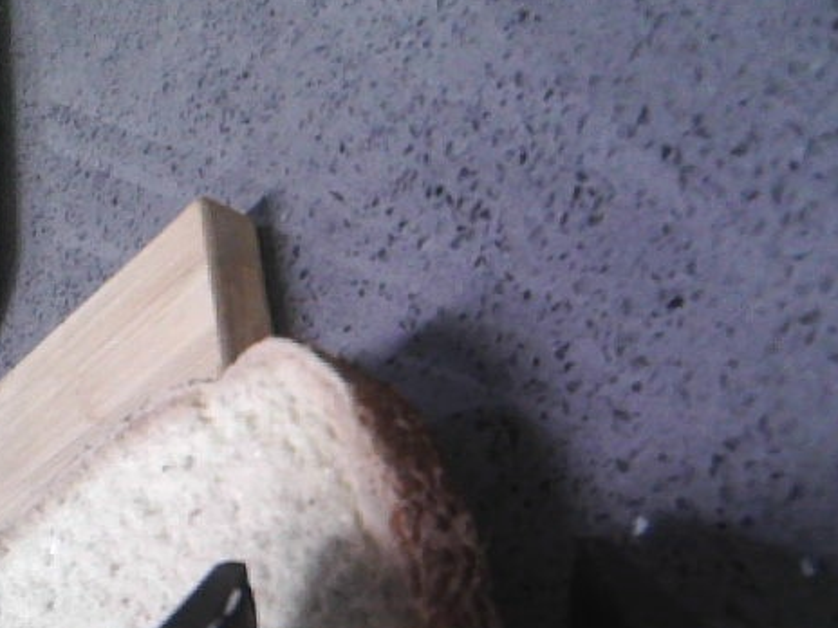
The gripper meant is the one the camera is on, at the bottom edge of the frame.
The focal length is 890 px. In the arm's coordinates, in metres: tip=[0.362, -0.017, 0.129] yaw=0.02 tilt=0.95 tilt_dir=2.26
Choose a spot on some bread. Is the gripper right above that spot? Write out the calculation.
Bread: pixel (293, 468)
Spot straight below the gripper: (425, 618)
Offset right in the picture ≈ -0.024 m
Offset up in the picture ≈ 0.024 m
Picture right, in the arm's axes = (cos(yaw), sin(yaw)) = (cos(0.02), sin(0.02)) = (1.000, 0.020)
Picture up, in the arm's axes = (-sin(yaw), cos(yaw)) = (-0.020, 1.000)
Move = offset right × picture right + offset up × picture up = -0.024 × (1.000, 0.020) + 0.024 × (-0.020, 1.000) = (-0.024, 0.024) m
Goal = tip + move = (0.362, -0.017) + (-0.024, 0.024) = (0.338, 0.007) m
Length of the move = √((-0.024)² + 0.024²) = 0.034 m
Lined up (within 0.02 m)? 0.034 ≥ 0.02, so no
